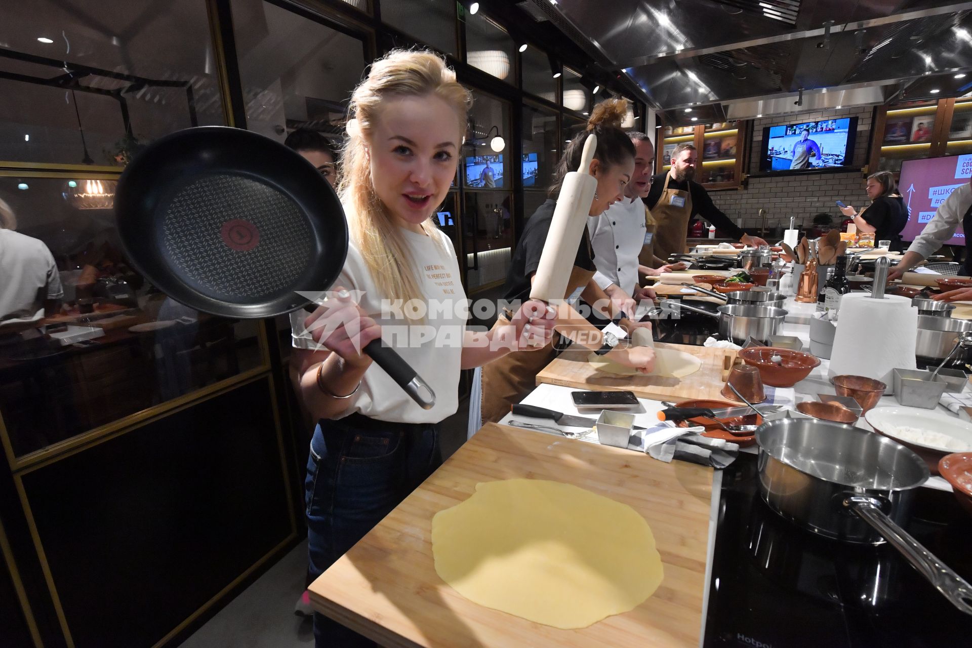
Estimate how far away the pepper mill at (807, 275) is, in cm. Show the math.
Opposite edges: (813, 240), (805, 302)
True span parallel to the image plane ≈ 31.2 cm
Span in pixels = √((813 - 805)² + (302 - 240)²) = 63 px
Focal length ≈ 460 px
Depth = focal length · true span / span in pixels = 460 · 31.2 / 63 = 227.8 cm
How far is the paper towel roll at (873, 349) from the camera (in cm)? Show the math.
Opposite edges: (886, 294), (887, 394)
True span parallel to the image plane ≈ 24.9 cm
Span in pixels = √((887 - 886)² + (394 - 294)²) = 100 px
Depth = focal length · true span / span in pixels = 460 · 24.9 / 100 = 114.5 cm
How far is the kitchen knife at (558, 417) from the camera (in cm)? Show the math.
Opposite edges: (511, 407), (594, 426)
True span parallel to the image plane ≈ 19.3 cm
Span in pixels = √((594 - 511)² + (426 - 407)²) = 85 px
Depth = focal length · true span / span in pixels = 460 · 19.3 / 85 = 104.4 cm
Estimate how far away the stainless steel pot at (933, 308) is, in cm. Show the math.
Opposite edges: (911, 301), (954, 308)
True span parallel to the image plane ≈ 15.3 cm
Span in pixels = √((954 - 911)² + (308 - 301)²) = 44 px
Depth = focal length · true span / span in pixels = 460 · 15.3 / 44 = 160.0 cm
